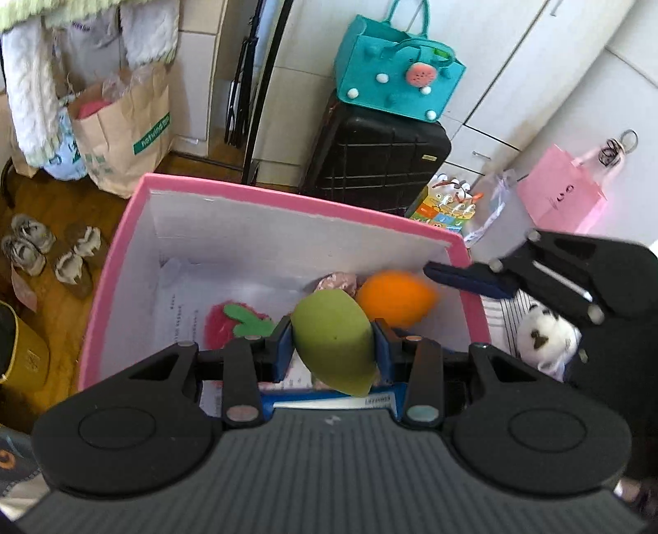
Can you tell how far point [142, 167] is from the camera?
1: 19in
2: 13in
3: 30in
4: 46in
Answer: 3
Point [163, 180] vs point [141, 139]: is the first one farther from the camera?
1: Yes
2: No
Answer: 2
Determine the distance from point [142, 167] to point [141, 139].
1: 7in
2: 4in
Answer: 2
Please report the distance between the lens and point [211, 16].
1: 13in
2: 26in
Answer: 2
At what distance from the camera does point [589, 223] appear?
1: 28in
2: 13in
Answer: 1
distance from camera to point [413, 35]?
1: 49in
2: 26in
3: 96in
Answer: 2
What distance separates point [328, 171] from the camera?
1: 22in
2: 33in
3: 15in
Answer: 2
